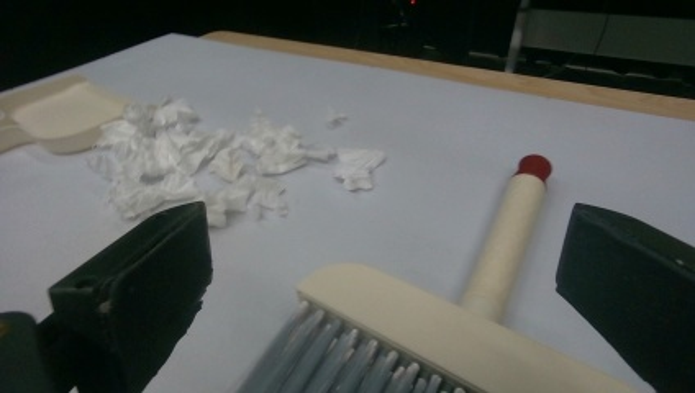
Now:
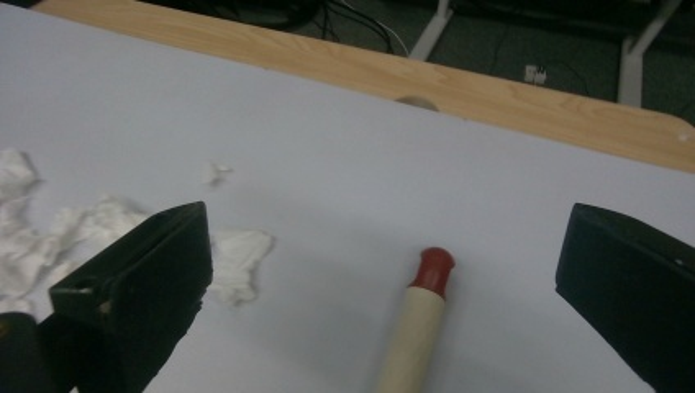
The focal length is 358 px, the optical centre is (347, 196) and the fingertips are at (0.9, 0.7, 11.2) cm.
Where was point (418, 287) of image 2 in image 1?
[523, 173]
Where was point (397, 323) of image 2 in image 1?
[503, 199]
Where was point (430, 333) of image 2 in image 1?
[535, 204]
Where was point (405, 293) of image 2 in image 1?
[509, 181]
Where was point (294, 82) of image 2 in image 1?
[396, 73]
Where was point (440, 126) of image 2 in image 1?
[524, 101]
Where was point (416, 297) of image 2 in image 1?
[521, 179]
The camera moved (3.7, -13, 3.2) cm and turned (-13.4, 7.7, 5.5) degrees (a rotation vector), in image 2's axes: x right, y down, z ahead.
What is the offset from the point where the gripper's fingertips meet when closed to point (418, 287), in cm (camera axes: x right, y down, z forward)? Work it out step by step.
Same point in image 1: (523, 173)
Lens distortion: small
With the camera's turn undone = (523, 173) rotated by (13.4, -7.7, -5.5) degrees = (466, 75)
Disparity in y = 75 - 287 = -212 px
Pixels from centre = 75 - 196 = -121 px
Depth = (focal length · move down - pixels from centre · move ahead) / disparity = (358 · (-13) - (-121) · 3.2) / (-212) = (-4654 - (-387.2)) / (-212) = -4266.8 / (-212) = 20.1 cm
Right of the camera = (x - centre x) · depth / focal length = (418 - 347) · 20.1 / 358 = 4.0 cm
Down from the camera = (y - centre y) · depth / focal length = (287 - 196) · 20.1 / 358 = 5.1 cm
From the fingertips = (right, down, depth) - fingertips = (4.0, 5.1, 20.1) - (0.9, 0.7, 11.2) = (3.1, 4.4, 8.9) cm
If I closed now, would that point be between the fingertips? no
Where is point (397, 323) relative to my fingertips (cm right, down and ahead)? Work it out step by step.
Same point in image 1: (503, 199)
Lens distortion: small
With the camera's turn undone = (503, 199) rotated by (13.4, -7.7, -5.5) degrees = (448, 103)
Disparity in y = 103 - 323 = -220 px
Pixels from centre = 103 - 196 = -93 px
Depth = (focal length · move down - pixels from centre · move ahead) / disparity = (358 · (-13) - (-93) · 3.2) / (-220) = (-4654 - (-297.6)) / (-220) = -4356.4 / (-220) = 19.8 cm
Right of the camera = (x - centre x) · depth / focal length = (397 - 347) · 19.8 / 358 = 2.8 cm
Down from the camera = (y - centre y) · depth / focal length = (323 - 196) · 19.8 / 358 = 7.0 cm
From the fingertips = (right, down, depth) - fingertips = (2.8, 7.0, 19.8) - (0.9, 0.7, 11.2) = (1.9, 6.3, 8.6) cm
If I closed now, would that point be between the fingertips? no
